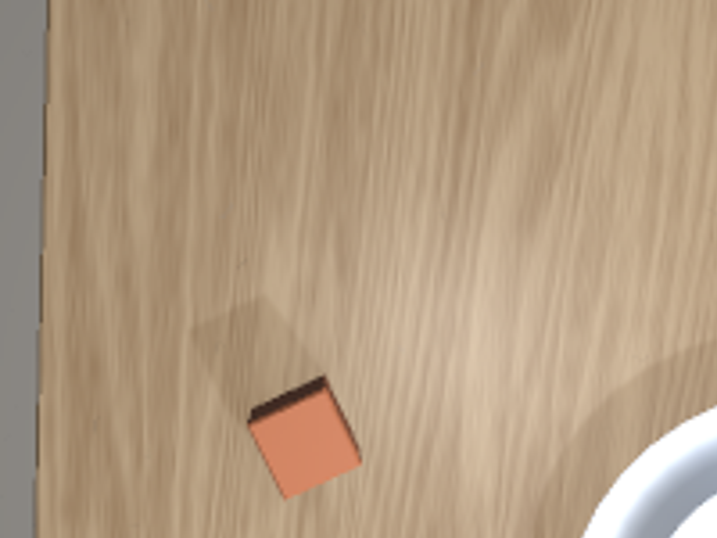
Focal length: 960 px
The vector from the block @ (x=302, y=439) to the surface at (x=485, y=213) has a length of 12.1 cm.
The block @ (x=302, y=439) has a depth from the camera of 37.2 cm.
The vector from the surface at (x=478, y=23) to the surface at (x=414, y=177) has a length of 6.6 cm.
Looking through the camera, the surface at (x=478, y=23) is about 40.2 cm away.
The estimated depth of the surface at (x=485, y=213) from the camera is 40.6 cm.
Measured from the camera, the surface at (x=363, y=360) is 40.7 cm away.
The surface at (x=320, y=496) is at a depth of 40.9 cm.
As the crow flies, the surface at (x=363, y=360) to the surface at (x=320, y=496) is 6.3 cm.
